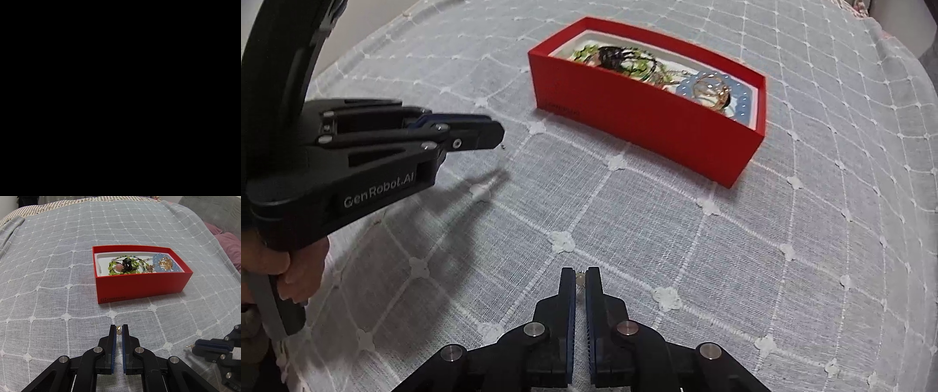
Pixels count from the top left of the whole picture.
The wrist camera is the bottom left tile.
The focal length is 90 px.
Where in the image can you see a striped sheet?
(45,206)

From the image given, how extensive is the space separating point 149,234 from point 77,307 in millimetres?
433

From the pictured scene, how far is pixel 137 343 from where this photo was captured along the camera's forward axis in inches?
3.41

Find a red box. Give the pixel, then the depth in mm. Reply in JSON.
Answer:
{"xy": [141, 285], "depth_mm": 168}

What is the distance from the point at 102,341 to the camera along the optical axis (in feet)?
0.300

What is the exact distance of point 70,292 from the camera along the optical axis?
18.9 cm

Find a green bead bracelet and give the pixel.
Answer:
[111,264]

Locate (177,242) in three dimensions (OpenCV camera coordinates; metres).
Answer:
(0.256, -0.249, 0.410)

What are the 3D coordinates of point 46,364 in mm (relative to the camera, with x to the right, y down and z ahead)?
(-104, 95, 106)

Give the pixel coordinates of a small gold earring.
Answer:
(118, 329)

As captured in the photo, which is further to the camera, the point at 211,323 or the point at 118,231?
the point at 118,231

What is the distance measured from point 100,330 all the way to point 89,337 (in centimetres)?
1.9

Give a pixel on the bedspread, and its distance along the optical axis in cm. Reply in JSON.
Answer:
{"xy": [52, 286], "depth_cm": 19.5}

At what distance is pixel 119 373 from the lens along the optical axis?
117 millimetres

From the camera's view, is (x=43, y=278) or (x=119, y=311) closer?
(x=119, y=311)

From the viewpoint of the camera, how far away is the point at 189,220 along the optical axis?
1.416 feet

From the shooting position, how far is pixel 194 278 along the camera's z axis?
250 mm

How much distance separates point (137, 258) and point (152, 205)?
686mm

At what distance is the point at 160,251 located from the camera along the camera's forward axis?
0.227 meters

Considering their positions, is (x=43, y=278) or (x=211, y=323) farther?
(x=43, y=278)

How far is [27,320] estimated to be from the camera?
14.2 cm

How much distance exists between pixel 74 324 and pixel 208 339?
234 mm

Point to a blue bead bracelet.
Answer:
[173, 266]
